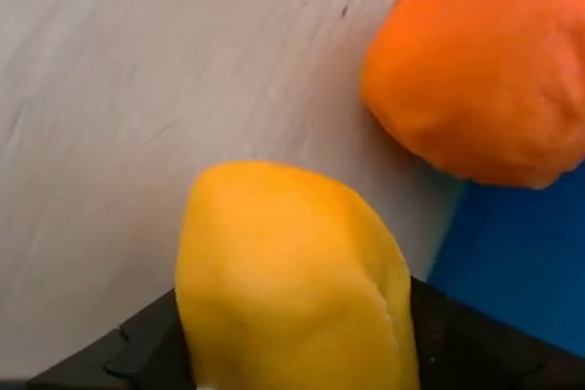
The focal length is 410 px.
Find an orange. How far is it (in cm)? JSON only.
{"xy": [511, 85], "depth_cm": 9.1}
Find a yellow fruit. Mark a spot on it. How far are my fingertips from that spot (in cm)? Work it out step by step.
Where the fingertips would meet: at (303, 293), depth ≈ 10.9 cm
Yellow fruit: at (295, 276), depth ≈ 7.5 cm
Ahead = object depth - fingertip depth = 7.5 - 10.9 = -3.4 cm
Right of the fingertips ≈ -0.5 cm
Down from the fingertips ≈ -0.9 cm
Total distance = √(ahead² + right² + down²) = √((-3.4)² + (-0.5)² + (-0.9)²) = 3.6 cm
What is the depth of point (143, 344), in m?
0.068
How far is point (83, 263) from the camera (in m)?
0.101
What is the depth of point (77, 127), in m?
0.099
